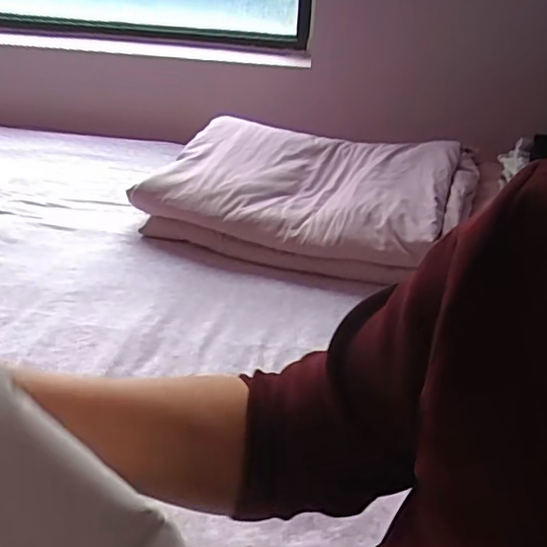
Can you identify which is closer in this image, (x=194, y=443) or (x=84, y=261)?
(x=194, y=443)

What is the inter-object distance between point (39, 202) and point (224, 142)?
0.426m

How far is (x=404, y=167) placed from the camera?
1.198 m

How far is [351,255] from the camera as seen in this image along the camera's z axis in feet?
3.303

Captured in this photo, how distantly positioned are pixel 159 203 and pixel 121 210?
0.551 ft

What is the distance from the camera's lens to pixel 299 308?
39.57 inches

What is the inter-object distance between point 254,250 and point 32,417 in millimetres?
822

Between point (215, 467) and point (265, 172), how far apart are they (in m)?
0.898

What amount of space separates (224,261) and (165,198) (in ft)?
0.551

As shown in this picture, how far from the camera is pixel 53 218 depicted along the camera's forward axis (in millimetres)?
1221

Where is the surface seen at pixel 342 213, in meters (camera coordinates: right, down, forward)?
(0.128, -0.111, 1.079)

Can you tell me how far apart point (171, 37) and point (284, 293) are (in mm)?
901

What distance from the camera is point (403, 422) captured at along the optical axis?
0.936 ft

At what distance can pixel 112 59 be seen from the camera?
1.514 metres

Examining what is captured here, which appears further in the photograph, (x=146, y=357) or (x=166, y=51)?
(x=166, y=51)

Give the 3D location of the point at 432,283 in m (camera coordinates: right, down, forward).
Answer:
(0.073, 0.005, 0.266)

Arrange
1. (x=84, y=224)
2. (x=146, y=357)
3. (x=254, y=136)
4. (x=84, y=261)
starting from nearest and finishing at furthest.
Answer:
(x=146, y=357) < (x=84, y=261) < (x=84, y=224) < (x=254, y=136)

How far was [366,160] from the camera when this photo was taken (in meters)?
1.267

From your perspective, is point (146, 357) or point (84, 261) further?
point (84, 261)

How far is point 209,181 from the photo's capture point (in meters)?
1.161

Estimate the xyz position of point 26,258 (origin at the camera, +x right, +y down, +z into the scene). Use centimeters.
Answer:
(-46.5, -2.9, 108.8)

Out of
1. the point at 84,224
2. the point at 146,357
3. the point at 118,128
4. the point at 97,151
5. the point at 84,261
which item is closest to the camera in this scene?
the point at 146,357

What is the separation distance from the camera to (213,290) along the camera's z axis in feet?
3.401
